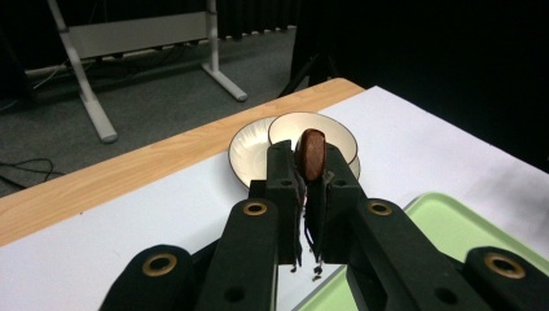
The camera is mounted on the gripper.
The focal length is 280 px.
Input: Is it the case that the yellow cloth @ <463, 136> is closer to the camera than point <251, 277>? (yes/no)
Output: There isn't a yellow cloth in this view.
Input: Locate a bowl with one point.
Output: <337, 130>
